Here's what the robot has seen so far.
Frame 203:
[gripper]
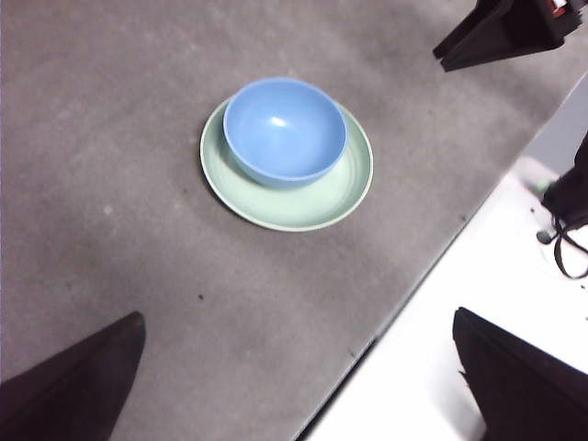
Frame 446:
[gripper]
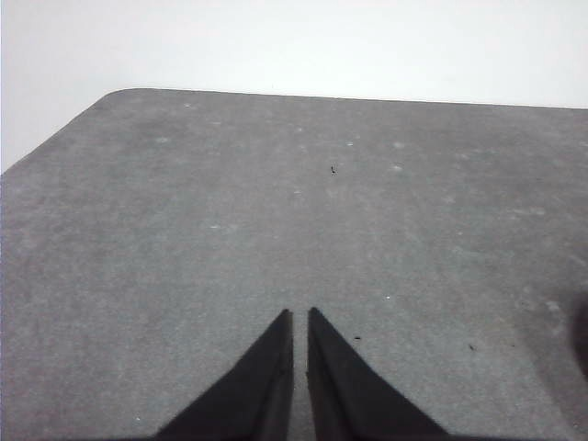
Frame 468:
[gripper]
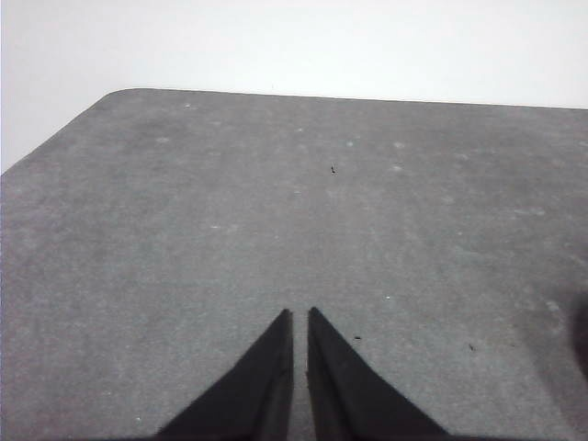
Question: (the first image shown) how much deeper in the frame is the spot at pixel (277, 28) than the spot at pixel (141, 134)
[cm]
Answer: 11.7 centimeters, approximately.

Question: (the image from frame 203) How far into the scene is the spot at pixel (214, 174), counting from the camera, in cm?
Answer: Around 46.2 centimeters.

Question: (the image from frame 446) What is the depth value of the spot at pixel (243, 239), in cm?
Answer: Around 35.6 centimeters.

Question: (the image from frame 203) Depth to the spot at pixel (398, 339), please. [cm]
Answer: The depth is 42.5 centimeters.

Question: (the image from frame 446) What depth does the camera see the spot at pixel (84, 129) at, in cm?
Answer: 54.6 centimeters.

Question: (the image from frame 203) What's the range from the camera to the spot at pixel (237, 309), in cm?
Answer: It's roughly 41.4 centimeters from the lens.

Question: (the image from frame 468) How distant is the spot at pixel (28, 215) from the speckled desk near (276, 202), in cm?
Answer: Just about 22.0 centimeters.

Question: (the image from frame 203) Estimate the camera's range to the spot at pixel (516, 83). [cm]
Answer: It's about 63.9 centimeters away.

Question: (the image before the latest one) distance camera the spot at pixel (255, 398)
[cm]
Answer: That's 7.7 centimeters.

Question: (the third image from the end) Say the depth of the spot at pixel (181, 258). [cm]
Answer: Its depth is about 42.7 centimeters.

